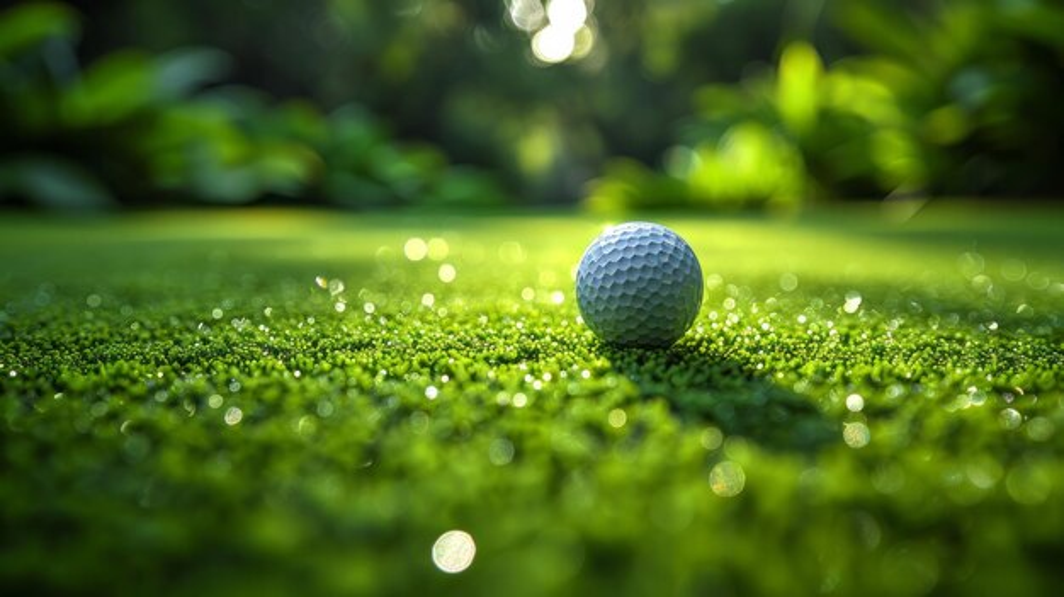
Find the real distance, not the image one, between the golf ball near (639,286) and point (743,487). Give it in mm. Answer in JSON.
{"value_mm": 93}
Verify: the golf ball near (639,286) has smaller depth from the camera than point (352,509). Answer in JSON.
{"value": false}
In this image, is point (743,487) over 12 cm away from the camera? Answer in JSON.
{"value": true}
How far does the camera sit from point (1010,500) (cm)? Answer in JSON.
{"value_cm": 26.6}
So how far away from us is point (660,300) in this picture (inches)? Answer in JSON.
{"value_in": 13.5}
